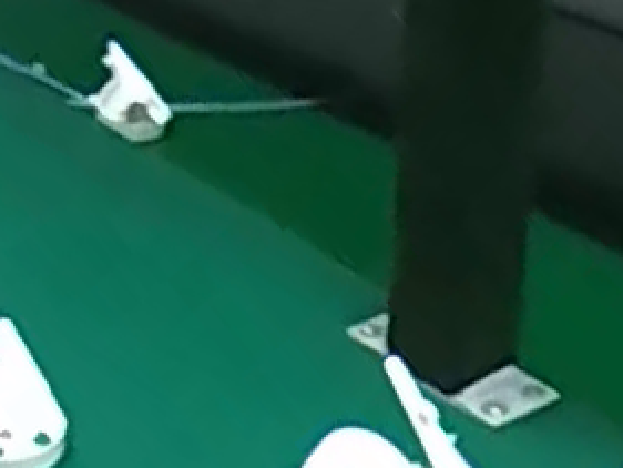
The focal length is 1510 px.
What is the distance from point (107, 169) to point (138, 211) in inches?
1.40

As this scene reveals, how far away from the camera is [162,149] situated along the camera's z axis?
3.152ft

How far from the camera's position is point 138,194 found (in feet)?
3.35

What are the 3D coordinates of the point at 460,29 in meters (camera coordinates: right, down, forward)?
(0.061, -0.084, 0.632)

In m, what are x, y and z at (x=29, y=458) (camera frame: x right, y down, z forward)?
(-0.121, 0.096, 0.642)

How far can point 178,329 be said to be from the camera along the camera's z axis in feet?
3.73

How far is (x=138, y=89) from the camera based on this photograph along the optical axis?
0.97 meters

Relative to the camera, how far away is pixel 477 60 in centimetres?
64.2

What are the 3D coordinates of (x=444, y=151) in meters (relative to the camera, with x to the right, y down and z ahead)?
(0.058, -0.036, 0.669)

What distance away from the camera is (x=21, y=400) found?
25.80 inches

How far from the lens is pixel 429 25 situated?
0.63m

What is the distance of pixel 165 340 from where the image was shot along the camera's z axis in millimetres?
1158

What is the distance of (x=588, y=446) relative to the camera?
67.2 cm

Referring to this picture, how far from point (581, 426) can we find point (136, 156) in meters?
0.41
